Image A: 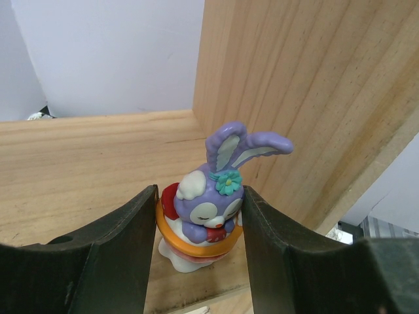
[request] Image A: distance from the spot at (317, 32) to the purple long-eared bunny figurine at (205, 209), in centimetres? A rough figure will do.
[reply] ~9 centimeters
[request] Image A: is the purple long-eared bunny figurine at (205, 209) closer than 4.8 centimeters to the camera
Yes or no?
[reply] No
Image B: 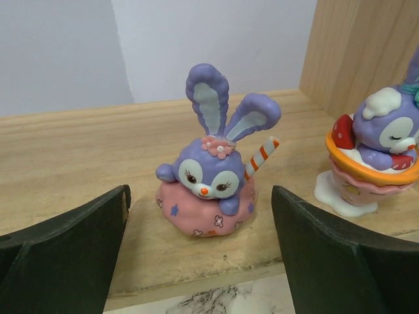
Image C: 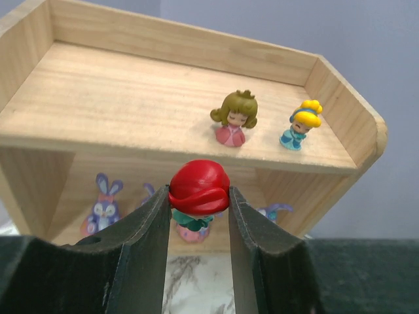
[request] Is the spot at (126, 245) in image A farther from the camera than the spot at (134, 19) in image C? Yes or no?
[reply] No
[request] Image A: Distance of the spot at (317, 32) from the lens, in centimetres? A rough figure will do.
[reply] ~11 centimeters
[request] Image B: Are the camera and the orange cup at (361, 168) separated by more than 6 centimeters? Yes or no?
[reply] Yes
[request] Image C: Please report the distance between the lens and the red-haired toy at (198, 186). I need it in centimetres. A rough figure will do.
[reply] ~13 centimeters
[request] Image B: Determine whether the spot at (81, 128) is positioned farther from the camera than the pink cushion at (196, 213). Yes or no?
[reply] Yes
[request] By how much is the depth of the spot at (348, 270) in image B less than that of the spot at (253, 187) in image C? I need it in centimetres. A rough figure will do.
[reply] 47 centimeters
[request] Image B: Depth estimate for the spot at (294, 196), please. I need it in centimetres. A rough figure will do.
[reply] ~12 centimeters
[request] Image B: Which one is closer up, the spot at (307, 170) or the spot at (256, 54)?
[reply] The spot at (307, 170)
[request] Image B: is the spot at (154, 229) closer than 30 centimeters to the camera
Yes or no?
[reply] Yes
